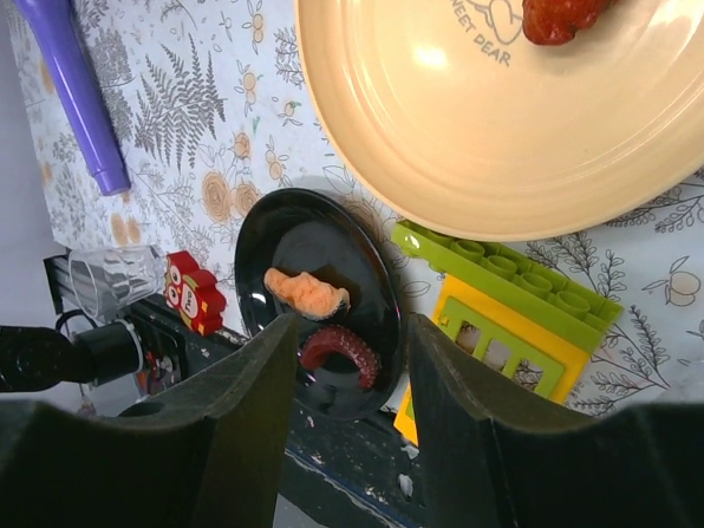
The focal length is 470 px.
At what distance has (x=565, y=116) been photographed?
17.7cm

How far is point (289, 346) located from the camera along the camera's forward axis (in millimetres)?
130

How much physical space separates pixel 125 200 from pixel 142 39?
0.167 meters

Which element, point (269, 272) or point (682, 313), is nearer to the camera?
point (682, 313)

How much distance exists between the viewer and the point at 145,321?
51.3cm

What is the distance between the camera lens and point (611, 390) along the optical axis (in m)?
0.194

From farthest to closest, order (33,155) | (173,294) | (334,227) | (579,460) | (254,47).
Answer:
(33,155) → (173,294) → (254,47) → (334,227) → (579,460)

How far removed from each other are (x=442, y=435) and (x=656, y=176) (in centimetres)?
11.5

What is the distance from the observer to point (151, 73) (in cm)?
38.6

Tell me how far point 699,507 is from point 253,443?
74 millimetres

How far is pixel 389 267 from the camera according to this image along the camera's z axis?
0.241 meters

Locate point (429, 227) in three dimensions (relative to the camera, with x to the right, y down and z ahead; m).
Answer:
(0.034, -0.016, 0.201)

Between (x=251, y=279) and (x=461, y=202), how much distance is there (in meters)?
0.178

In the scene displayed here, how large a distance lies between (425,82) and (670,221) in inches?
4.58

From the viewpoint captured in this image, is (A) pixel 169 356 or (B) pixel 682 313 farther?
(A) pixel 169 356

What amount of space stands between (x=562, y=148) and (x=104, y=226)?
52.0 centimetres

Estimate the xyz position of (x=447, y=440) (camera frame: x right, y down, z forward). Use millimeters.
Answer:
(18, 33, 86)

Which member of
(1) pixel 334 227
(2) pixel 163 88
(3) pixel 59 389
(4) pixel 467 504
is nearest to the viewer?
(4) pixel 467 504

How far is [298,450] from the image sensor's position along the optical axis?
377mm

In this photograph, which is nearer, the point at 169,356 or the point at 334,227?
the point at 334,227

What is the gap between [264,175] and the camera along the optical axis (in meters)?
0.318

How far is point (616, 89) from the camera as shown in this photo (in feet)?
0.535

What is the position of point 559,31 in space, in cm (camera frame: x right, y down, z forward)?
(7.0, -7.9, 15.5)
